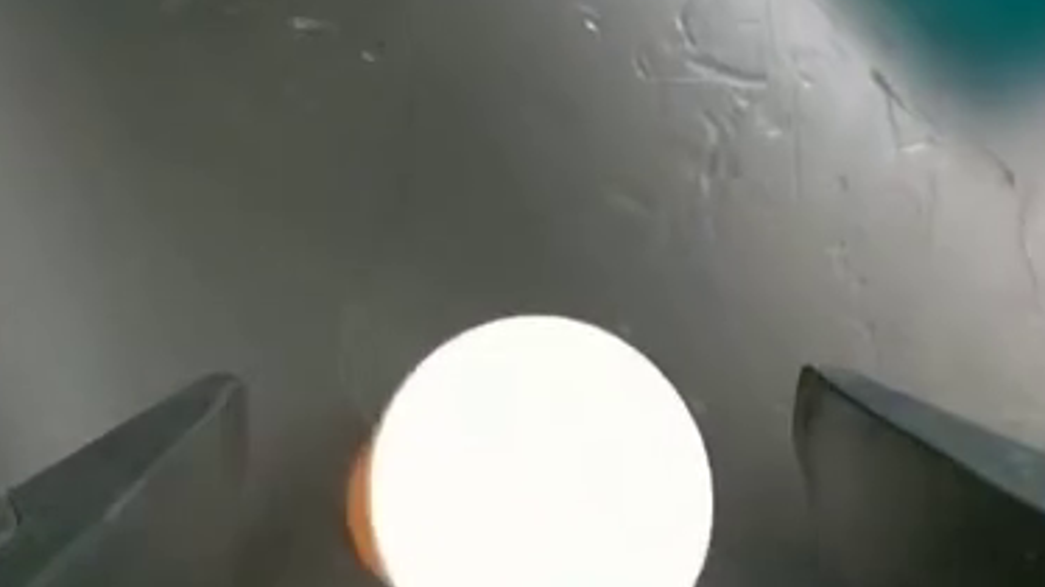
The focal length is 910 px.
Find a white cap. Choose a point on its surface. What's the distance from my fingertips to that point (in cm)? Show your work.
Where the fingertips would meet: at (544, 417), depth ~ 10.9 cm
White cap: at (537, 473), depth ~ 12.4 cm
Ahead = object depth - fingertip depth = 12.4 - 10.9 = 1.5 cm
Right of the fingertips ~ 0.1 cm
Down from the fingertips ~ 1.0 cm
Total distance = sqrt(ahead**2 + right**2 + down**2) = sqrt(1.5**2 + 0.1**2 + 1.0**2) = 1.8 cm
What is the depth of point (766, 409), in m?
0.195
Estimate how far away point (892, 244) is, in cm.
21.0
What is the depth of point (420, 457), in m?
0.121
